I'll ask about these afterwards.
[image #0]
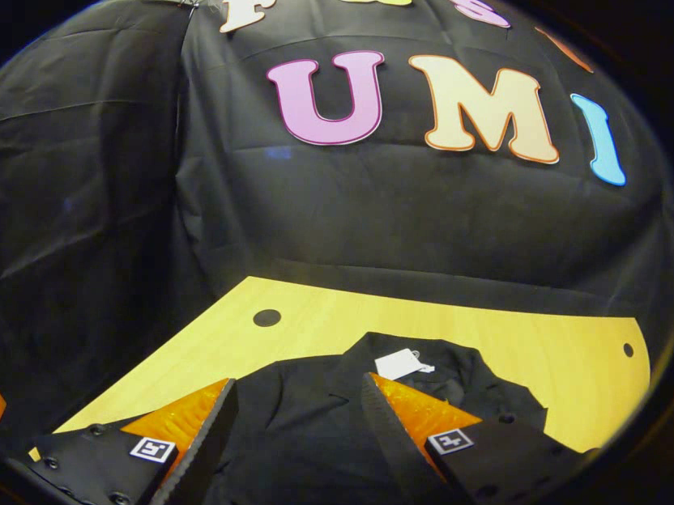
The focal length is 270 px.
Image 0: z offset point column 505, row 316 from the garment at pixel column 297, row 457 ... 255 mm
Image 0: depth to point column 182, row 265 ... 744 mm
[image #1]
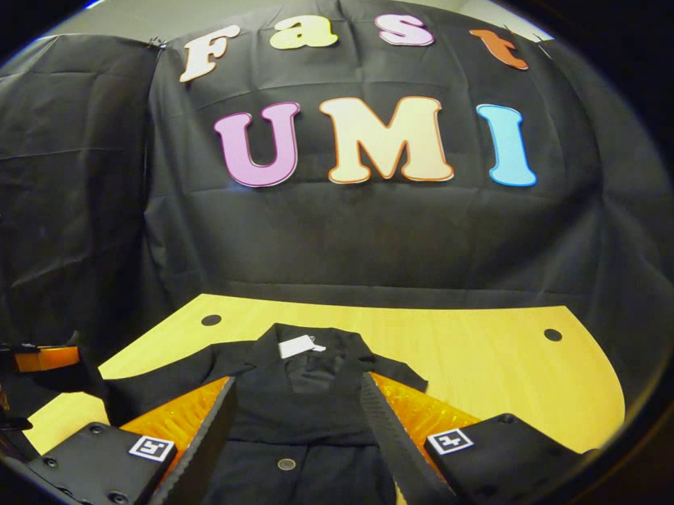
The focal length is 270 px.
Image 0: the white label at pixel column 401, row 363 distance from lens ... 344 mm
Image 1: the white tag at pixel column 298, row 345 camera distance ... 482 mm
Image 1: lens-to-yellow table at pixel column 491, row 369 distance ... 372 mm
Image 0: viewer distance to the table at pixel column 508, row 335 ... 391 mm
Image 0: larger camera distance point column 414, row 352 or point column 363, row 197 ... point column 363, row 197
